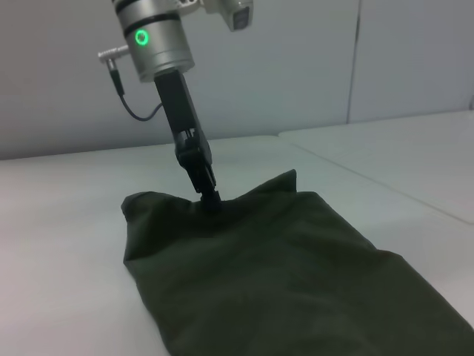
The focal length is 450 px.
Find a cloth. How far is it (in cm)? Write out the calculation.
Location: (259, 259)
Edges: (124, 262), (407, 262)
Size in the image = 407 − 124 = 283 px
Physical size ≈ 26.6 cm
Depth = focal length × physical size ÷ size in the image = 450 × 26.6 ÷ 283 = 42.3 cm
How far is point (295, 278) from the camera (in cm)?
41.3
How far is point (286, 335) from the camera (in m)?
0.337
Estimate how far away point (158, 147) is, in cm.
82.3
